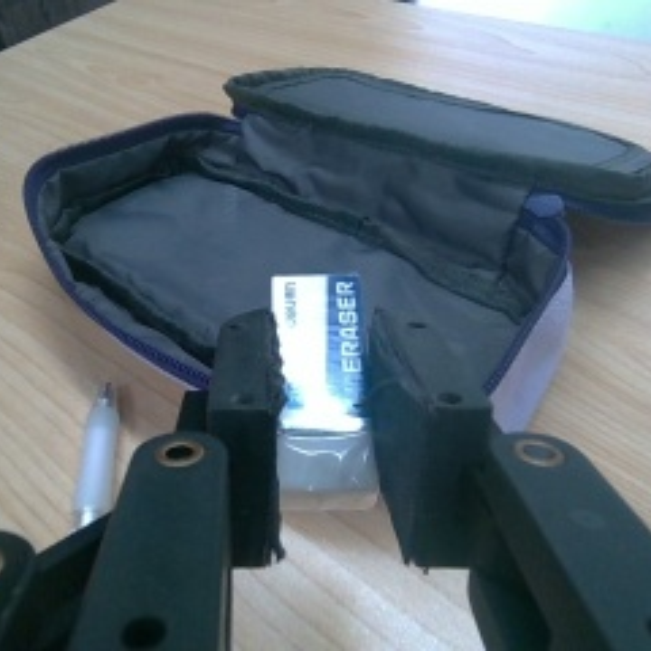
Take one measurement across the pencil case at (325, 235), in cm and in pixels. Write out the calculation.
Actual span ≈ 20.8 cm
Edges: (26, 194), (569, 270)
Span in pixels = √((569 − 26)² + (270 − 194)²) = 548 px
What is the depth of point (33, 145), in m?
0.369
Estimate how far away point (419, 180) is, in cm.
24.8
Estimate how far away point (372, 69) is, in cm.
38.9
